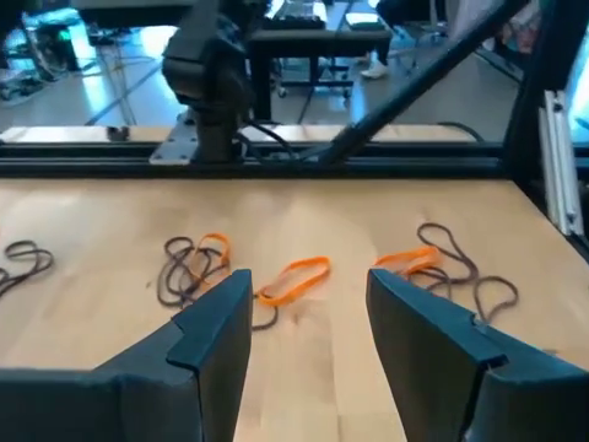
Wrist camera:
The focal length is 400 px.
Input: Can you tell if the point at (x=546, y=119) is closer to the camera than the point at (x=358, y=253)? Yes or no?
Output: no
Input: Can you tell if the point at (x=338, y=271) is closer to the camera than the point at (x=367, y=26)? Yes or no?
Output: yes
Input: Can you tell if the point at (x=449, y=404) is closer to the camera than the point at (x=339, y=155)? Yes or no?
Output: yes
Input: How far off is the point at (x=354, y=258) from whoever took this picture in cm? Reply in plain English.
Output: The point at (x=354, y=258) sits 36.8cm from the camera.
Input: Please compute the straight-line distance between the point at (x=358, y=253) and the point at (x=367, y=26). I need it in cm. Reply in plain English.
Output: Straight-line distance, the point at (x=358, y=253) to the point at (x=367, y=26): 82.2cm.
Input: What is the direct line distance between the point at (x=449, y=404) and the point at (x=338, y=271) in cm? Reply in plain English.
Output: distance from the point at (x=449, y=404) to the point at (x=338, y=271) is roughly 28.6cm
